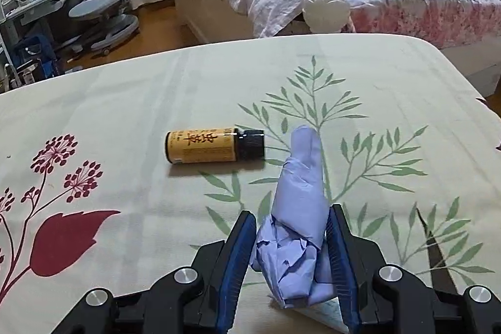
**Question:** If I flick the floral cloth at x=88, y=118 sideways toward whichever left-or-right border of the image is closest, does it go right or left?
**Answer:** left

**Question:** Say someone nudges the floral cloth at x=88, y=118 straight away from the middle of the picture. Would it slide left or right?
**Answer:** left

